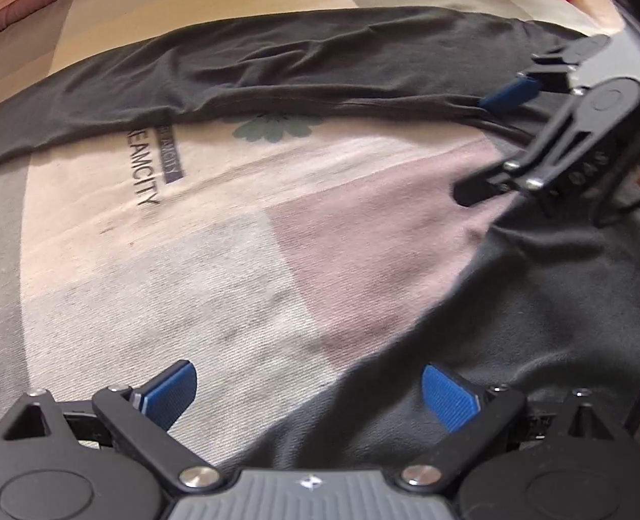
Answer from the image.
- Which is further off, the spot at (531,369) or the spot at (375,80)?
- The spot at (375,80)
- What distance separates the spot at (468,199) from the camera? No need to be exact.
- 0.20 m
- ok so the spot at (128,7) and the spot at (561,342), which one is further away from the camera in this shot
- The spot at (128,7)
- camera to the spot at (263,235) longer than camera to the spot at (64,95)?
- No
